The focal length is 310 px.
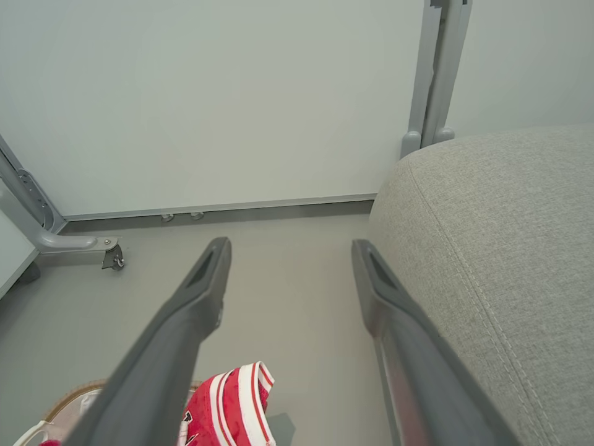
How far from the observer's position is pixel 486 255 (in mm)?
264

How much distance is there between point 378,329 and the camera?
0.084m

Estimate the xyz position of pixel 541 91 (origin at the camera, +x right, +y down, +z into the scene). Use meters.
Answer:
(0.485, -0.260, 0.612)

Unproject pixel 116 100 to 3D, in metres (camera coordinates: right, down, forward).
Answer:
(-0.385, -0.261, 0.617)

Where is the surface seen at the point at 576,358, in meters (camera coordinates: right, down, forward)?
(0.172, 0.083, 0.189)

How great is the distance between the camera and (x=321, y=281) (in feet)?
2.201

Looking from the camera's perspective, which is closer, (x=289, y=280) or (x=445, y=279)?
(x=445, y=279)

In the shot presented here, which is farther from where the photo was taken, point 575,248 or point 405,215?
point 405,215

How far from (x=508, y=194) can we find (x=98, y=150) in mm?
795

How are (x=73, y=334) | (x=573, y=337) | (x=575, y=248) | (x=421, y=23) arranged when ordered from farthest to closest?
1. (x=73, y=334)
2. (x=421, y=23)
3. (x=575, y=248)
4. (x=573, y=337)

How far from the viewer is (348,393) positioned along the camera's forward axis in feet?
1.631

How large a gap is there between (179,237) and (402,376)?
2.748 ft

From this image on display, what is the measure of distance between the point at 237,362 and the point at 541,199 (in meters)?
0.506

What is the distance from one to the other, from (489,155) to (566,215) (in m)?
0.116

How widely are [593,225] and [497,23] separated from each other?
18.62 inches

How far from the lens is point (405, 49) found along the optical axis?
56.8 cm

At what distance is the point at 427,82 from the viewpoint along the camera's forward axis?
23.91 inches

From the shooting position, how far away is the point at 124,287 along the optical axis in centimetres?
71.0

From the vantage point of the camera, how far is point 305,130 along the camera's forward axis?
66.5 centimetres

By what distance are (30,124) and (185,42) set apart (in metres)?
0.429

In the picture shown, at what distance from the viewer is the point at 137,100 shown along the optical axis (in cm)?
61.8

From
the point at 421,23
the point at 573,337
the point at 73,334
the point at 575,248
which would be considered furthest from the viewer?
the point at 73,334

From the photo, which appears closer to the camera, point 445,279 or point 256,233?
point 445,279
